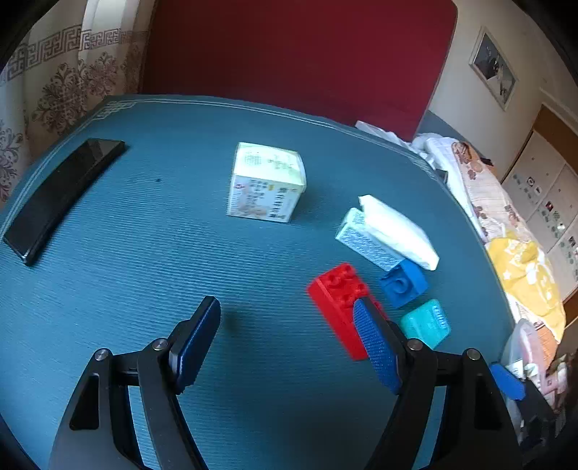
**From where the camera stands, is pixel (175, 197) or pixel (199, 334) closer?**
Pixel (199, 334)

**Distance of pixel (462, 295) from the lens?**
8.1 inches

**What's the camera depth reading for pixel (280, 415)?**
4.1 inches

